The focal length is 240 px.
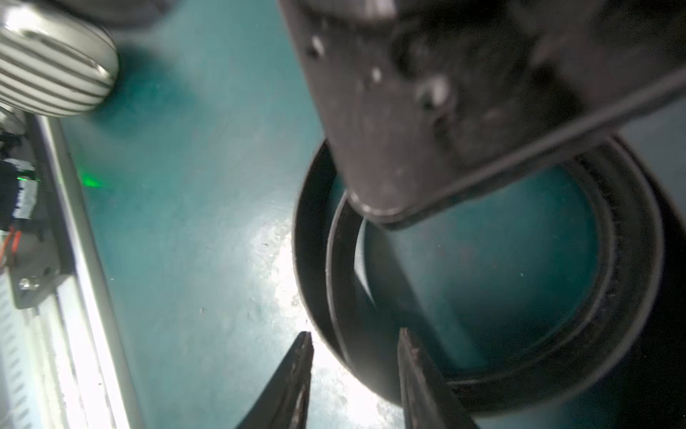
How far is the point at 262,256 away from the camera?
0.565 ft

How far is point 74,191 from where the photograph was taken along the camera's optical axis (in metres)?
0.24

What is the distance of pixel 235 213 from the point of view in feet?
0.60

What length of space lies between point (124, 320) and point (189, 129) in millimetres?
160

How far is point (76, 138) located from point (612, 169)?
1.400ft

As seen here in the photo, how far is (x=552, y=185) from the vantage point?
0.421 ft

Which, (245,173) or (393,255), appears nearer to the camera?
(393,255)

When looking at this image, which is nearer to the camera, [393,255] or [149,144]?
[393,255]

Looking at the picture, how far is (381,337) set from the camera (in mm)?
142

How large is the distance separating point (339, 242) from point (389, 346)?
0.218 feet

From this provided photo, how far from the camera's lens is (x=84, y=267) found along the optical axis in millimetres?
217

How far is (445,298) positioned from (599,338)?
6.4 cm

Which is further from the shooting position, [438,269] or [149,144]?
[149,144]

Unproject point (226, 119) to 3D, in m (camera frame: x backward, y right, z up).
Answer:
(-0.195, -0.096, 0.070)

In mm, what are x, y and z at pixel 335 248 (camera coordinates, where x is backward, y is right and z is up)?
(-124, -4, -17)

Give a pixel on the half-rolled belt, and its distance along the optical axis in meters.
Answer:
(627, 283), 0.107 meters

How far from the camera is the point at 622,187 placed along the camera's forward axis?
10.7cm

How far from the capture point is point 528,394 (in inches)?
4.39
